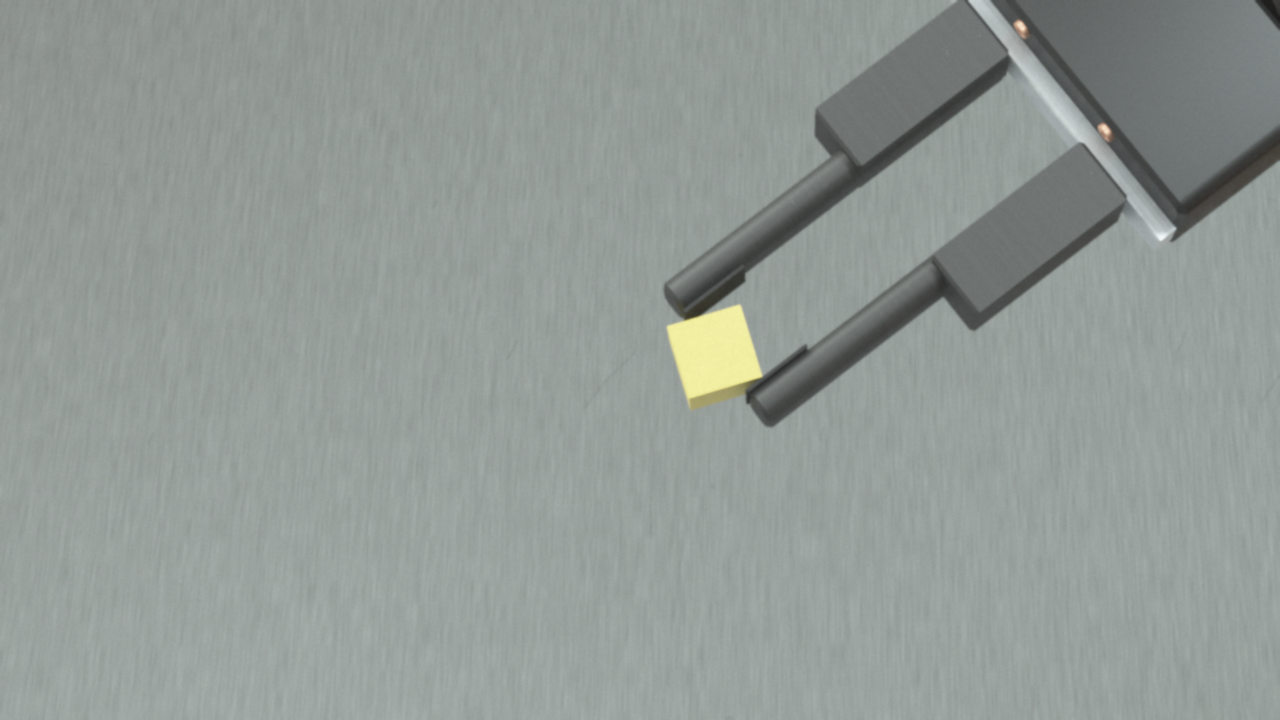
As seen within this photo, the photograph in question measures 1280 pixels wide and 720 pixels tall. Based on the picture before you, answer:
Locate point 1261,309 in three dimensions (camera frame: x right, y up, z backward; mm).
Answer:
(351, 29, -2152)

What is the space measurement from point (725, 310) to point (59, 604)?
3.889ft

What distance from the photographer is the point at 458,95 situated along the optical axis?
7.469ft

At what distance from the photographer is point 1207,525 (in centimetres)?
207.3

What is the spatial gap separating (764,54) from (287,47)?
0.29 m

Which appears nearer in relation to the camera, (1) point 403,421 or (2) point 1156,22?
(2) point 1156,22

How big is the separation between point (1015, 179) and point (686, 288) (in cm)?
127.1

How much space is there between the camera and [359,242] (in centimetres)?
221.8

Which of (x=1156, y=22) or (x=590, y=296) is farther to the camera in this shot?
(x=590, y=296)

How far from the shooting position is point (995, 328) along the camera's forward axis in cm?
215.6

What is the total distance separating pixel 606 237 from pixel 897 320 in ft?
4.11

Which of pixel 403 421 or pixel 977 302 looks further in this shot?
pixel 403 421

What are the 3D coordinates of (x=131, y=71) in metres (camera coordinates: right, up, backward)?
(-0.307, 0.174, -2.303)

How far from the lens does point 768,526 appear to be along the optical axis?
2.09 metres

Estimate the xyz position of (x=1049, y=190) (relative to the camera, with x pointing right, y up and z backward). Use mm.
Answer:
(103, 43, -961)

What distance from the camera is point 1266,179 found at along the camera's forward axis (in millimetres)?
2204

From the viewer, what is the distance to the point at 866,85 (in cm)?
96.8

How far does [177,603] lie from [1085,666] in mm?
494

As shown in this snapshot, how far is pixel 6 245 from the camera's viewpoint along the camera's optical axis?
223.3cm

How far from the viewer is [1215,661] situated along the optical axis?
2.02 m

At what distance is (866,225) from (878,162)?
1234 millimetres
